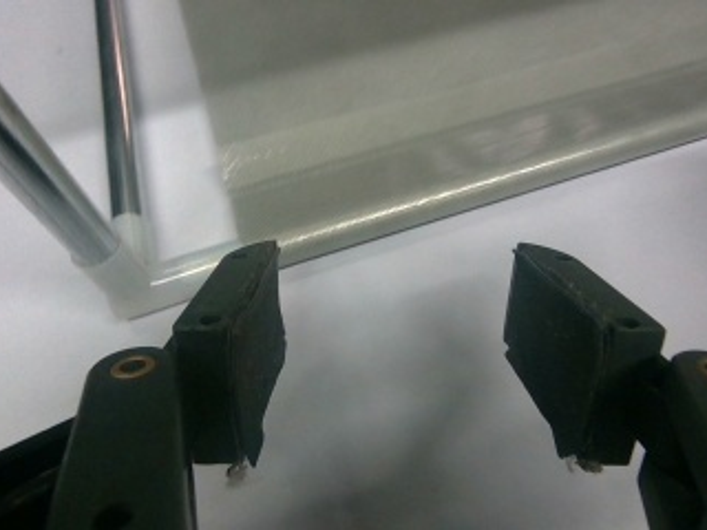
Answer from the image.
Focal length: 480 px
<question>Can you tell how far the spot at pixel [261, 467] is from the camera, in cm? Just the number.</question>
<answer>10.5</answer>
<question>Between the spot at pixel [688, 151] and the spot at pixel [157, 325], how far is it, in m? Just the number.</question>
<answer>0.164</answer>
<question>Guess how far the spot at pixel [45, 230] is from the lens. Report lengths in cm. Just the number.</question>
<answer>14.1</answer>
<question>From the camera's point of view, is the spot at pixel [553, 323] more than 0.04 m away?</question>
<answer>Yes.</answer>
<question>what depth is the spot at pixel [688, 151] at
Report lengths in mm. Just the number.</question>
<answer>147</answer>
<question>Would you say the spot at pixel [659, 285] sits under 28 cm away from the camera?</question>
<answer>Yes.</answer>
